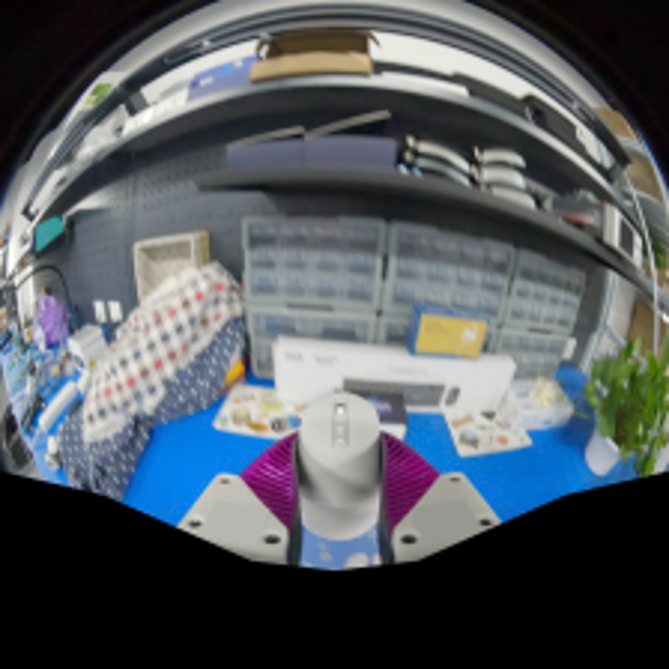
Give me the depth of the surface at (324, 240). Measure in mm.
477 millimetres.
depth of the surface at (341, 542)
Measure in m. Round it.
0.28 metres.
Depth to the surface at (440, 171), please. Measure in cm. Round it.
36 centimetres.
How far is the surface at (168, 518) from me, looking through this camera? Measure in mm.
259 millimetres.
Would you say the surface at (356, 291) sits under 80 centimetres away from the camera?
Yep.
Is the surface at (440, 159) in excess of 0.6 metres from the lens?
Nope.
